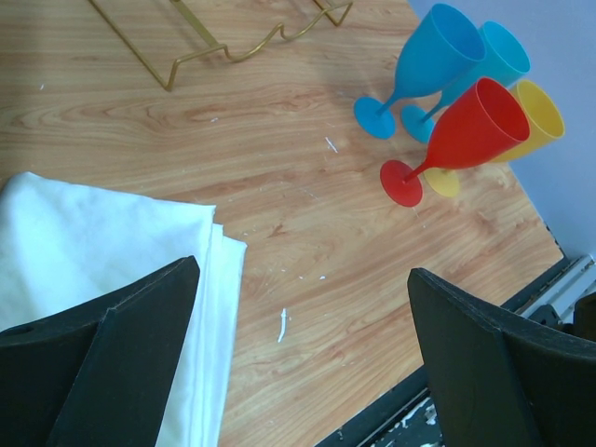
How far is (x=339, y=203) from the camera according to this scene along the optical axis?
453mm

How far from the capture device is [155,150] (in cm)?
37.1

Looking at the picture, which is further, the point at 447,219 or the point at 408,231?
the point at 447,219

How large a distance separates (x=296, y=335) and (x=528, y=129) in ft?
1.097

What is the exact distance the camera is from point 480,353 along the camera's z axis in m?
0.087

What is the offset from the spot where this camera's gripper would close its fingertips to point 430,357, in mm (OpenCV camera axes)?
(43, 25, -28)

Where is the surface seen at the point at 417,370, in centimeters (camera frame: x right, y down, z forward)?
(13.1, 16.4, 41.5)

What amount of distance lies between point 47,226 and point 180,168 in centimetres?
13.1

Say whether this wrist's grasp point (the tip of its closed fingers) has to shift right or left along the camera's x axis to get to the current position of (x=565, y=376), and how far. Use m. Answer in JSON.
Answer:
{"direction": "right", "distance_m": 0.044}

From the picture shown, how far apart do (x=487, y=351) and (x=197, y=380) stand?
0.259 m

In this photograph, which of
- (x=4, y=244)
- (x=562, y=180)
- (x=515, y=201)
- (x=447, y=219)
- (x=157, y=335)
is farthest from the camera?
(x=562, y=180)

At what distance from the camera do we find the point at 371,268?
0.435m

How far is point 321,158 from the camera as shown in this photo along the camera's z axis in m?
0.469

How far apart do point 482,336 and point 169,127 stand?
379 millimetres

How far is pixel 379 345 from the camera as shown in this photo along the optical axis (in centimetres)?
40.0

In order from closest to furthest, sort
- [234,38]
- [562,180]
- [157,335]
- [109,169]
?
[157,335], [109,169], [234,38], [562,180]

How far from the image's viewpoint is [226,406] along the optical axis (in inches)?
12.15

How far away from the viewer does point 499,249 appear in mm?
563

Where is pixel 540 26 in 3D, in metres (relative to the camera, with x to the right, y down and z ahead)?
(0.422, -0.357, 0.640)

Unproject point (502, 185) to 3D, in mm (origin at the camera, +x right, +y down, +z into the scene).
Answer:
(351, -72, 637)

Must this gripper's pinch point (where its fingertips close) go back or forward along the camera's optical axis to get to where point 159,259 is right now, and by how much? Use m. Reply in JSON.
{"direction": "forward", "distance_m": 0.164}

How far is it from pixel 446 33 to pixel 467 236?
279 millimetres

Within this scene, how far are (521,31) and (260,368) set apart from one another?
0.741 meters

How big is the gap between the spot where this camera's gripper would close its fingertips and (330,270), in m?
0.263

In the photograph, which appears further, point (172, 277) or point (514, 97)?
point (514, 97)

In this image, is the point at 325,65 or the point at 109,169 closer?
the point at 109,169

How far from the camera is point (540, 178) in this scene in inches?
27.85
